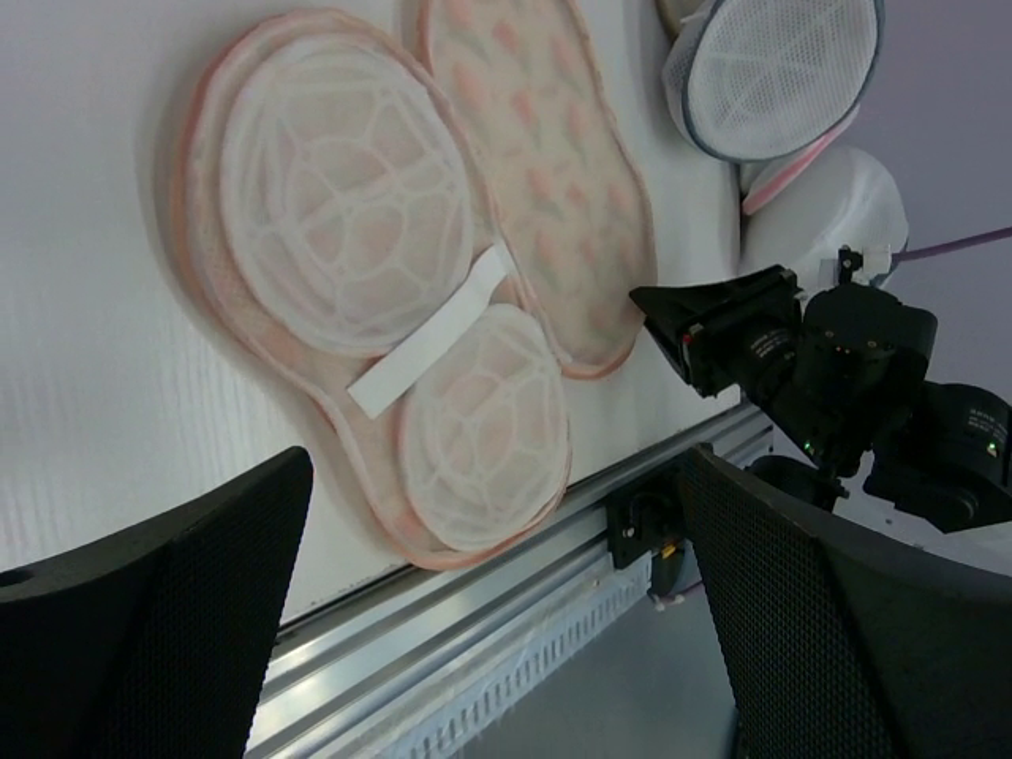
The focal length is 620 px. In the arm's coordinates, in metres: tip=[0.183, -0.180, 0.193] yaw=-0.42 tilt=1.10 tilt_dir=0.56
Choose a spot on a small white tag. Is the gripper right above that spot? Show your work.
Small white tag: at (402, 367)
Going straight down, the gripper lands at: (188, 410)
Offset right in the picture ≈ 0.104 m
Offset up in the picture ≈ 0.017 m
Picture right, in the arm's axes = (cos(yaw), sin(yaw)) = (cos(-0.42), sin(-0.42)) = (0.913, -0.408)
Picture up, in the arm's axes = (-sin(yaw), cos(yaw)) = (0.408, 0.913)
Move = offset right · picture right + offset up · picture up = 0.104 · (0.913, -0.408) + 0.017 · (0.408, 0.913) = (0.102, -0.027) m
Goal = tip + move = (0.183, -0.180) + (0.102, -0.027) = (0.285, -0.207) m
Distance to move = √(0.102² + (-0.027)²) = 0.106 m
Lined up (within 0.02 m)? 0.106 ≥ 0.02, so no
